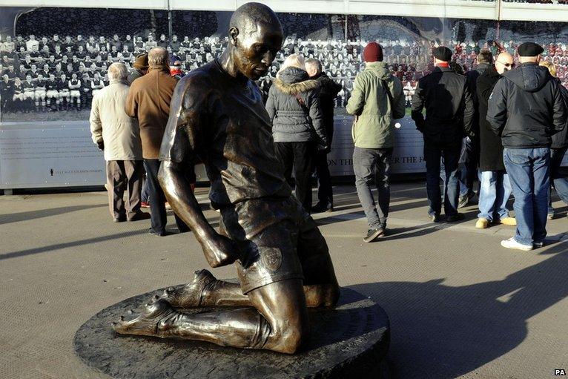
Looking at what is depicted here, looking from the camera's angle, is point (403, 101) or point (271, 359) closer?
point (271, 359)

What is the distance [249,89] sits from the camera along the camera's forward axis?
3.66m

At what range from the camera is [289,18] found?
1073cm

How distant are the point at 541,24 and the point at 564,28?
1.42 ft

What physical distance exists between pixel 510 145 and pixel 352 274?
2049 millimetres

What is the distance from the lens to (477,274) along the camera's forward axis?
5.67m

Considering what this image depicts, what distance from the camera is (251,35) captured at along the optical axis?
3334 mm

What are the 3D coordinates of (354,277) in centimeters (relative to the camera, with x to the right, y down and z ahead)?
(60, 74, 569)

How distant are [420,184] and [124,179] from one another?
16.5 feet

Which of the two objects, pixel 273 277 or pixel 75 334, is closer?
pixel 273 277

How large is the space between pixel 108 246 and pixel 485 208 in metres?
4.14

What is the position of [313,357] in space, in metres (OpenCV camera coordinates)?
(0.15, 0.83, 3.34)

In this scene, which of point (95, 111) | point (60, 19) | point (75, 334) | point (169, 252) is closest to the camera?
point (75, 334)

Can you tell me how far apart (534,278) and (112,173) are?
196 inches

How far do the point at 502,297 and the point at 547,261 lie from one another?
1210 millimetres

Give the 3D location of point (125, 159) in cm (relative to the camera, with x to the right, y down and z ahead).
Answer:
(-189, -35, 806)

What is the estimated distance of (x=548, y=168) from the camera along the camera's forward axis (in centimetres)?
642

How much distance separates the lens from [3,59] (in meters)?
9.95

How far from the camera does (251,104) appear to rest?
3.57 m

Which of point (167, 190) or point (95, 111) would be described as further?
point (95, 111)

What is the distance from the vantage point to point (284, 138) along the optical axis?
7.73 m

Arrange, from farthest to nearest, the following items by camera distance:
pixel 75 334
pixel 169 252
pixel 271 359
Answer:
pixel 169 252 → pixel 75 334 → pixel 271 359

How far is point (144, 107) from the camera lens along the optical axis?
24.1ft
